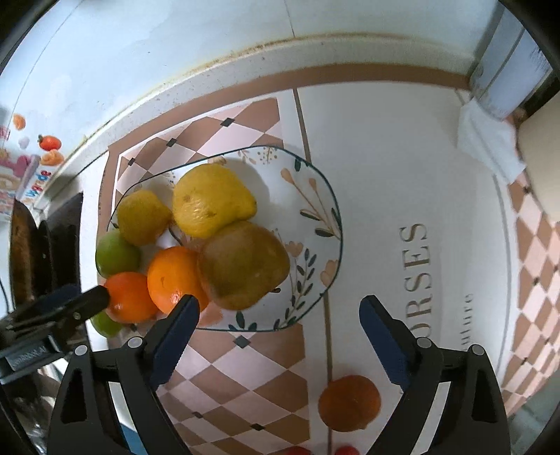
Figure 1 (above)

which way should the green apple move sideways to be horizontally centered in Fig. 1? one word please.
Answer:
right
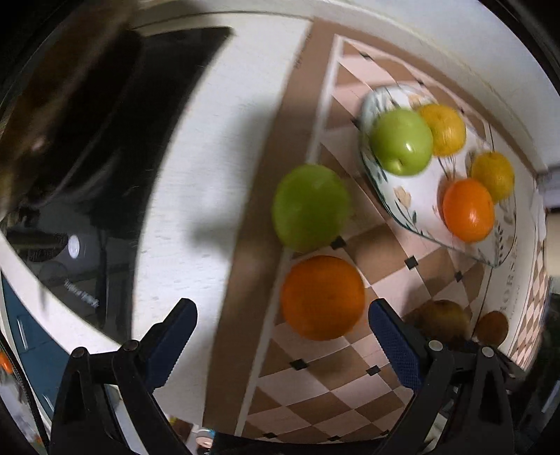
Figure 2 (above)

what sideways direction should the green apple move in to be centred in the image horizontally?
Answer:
left
